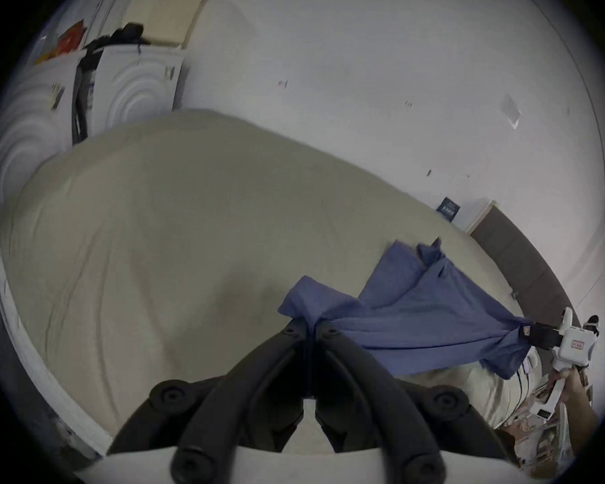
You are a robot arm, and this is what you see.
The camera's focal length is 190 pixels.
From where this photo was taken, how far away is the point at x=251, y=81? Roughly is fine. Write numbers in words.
Seven hundred sixty-eight millimetres
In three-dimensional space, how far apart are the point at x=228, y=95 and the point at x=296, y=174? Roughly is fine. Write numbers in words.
Seven hundred ninety-seven millimetres
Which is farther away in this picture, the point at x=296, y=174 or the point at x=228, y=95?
The point at x=228, y=95
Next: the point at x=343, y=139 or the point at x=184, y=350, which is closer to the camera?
The point at x=184, y=350
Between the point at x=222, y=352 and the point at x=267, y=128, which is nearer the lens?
The point at x=222, y=352
